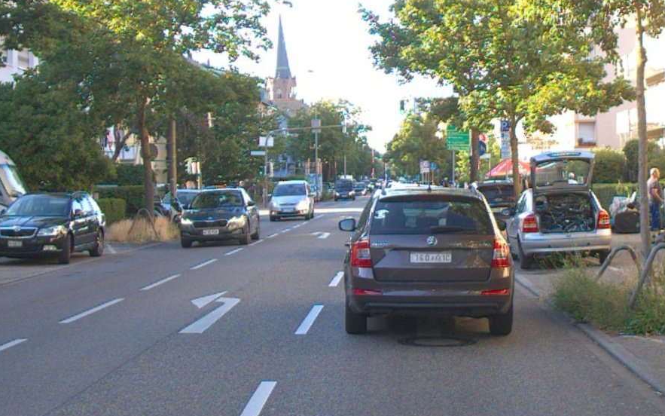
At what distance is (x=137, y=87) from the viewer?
33924 millimetres

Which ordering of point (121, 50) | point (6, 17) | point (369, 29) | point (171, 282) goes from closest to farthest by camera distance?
point (171, 282) → point (6, 17) → point (121, 50) → point (369, 29)

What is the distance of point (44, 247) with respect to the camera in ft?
85.3

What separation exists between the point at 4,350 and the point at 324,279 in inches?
339

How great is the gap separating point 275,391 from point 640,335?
182 inches

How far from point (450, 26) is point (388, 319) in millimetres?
16647

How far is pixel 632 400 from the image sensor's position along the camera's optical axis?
8.67 m

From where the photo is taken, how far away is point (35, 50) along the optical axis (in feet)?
77.2

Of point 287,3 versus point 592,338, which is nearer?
point 592,338

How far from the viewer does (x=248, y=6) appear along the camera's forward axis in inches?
1406

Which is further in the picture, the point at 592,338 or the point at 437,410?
the point at 592,338

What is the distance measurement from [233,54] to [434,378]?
3011 centimetres

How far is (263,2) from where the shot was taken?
3587 centimetres

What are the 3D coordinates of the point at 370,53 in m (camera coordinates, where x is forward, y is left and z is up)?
(45.59, -1.43, 5.52)

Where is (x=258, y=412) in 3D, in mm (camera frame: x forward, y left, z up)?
(8240, 490, -1304)

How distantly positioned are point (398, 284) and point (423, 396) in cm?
267

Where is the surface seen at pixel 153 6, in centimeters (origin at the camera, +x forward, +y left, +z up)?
(3348, 488, 525)

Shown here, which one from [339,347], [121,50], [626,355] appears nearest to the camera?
[626,355]

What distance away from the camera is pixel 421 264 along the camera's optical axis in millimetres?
11439

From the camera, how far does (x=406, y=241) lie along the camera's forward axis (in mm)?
11451

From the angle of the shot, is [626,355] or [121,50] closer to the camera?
[626,355]

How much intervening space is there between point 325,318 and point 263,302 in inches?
84.5

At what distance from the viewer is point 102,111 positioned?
33454 millimetres
